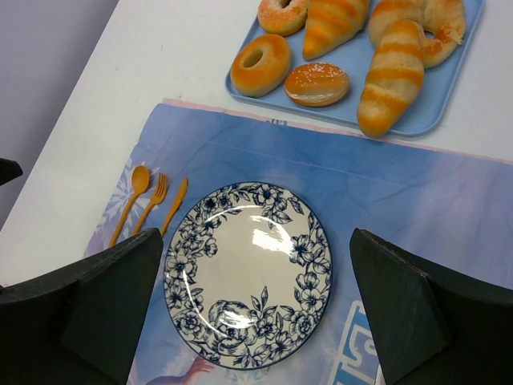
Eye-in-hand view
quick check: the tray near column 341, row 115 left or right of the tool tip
right
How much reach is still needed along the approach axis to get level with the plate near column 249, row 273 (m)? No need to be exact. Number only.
0.09
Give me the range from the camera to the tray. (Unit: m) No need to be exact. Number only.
0.41
